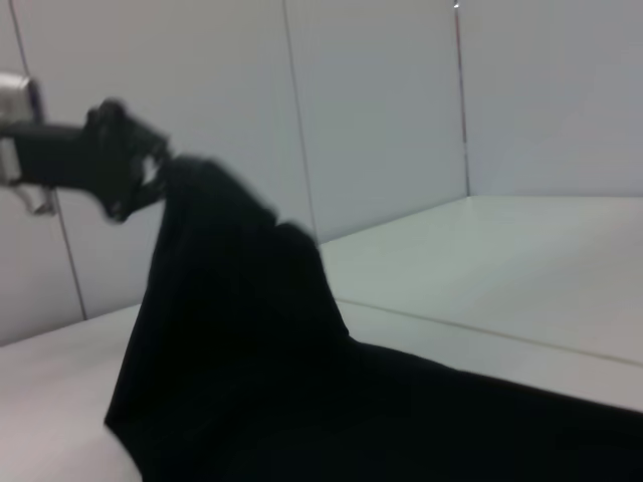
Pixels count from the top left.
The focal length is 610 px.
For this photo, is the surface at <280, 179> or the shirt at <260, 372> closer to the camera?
The shirt at <260, 372> is closest.

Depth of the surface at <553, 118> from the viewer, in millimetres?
Roughly 1107 millimetres.

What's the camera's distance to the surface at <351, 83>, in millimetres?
1053 millimetres, roughly.

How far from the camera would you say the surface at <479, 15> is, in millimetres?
About 1155 millimetres.

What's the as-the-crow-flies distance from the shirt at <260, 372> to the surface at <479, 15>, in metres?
Straight line: 0.911 metres.

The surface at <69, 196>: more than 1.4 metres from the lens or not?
no

